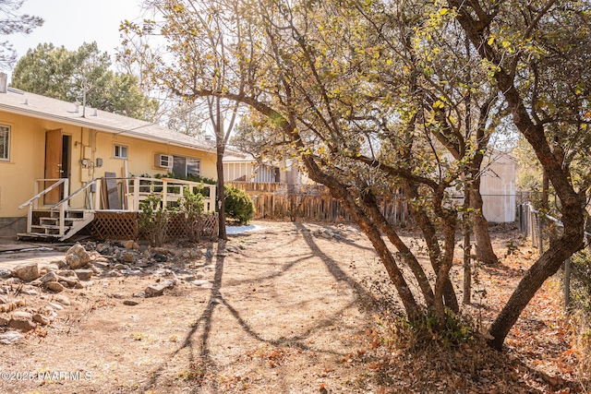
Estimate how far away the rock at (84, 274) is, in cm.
702.3
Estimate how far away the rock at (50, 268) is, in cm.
693.4
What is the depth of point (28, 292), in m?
5.582
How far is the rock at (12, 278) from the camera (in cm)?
591.4
